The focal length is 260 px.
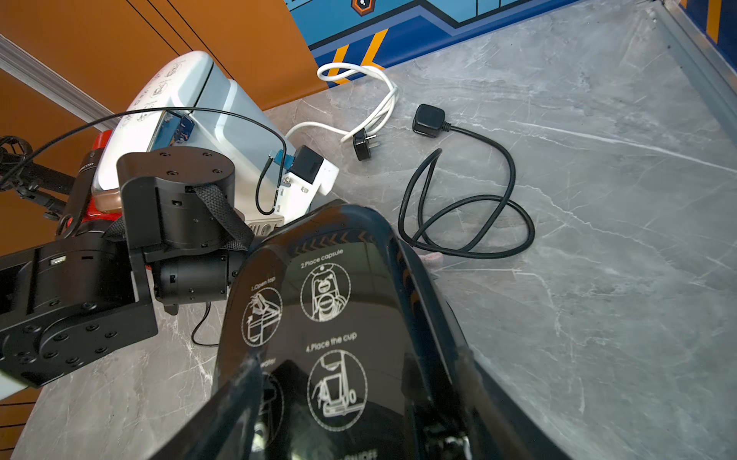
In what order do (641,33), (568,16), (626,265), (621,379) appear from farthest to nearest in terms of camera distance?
(568,16), (641,33), (626,265), (621,379)

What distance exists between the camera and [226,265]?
0.741ft

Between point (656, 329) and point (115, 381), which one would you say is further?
point (115, 381)

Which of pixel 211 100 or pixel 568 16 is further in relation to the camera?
pixel 568 16

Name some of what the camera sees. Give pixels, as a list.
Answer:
- coiled black cord (466, 223)

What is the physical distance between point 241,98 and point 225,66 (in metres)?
0.34

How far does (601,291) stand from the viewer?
0.26 meters

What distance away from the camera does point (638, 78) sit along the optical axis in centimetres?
34.2

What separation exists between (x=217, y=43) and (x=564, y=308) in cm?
72.6

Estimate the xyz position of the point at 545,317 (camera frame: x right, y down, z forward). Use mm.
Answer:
(196, 92, 272)

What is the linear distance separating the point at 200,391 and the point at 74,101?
2.489ft

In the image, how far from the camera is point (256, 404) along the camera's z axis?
0.291 feet

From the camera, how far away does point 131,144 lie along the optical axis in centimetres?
25.3

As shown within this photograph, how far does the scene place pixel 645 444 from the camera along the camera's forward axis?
21.4cm

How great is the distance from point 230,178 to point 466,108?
0.38 meters

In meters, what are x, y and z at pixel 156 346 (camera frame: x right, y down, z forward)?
(-0.365, 0.204, 0.461)

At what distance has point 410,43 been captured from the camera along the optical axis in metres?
0.53

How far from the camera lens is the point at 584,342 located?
0.25 m
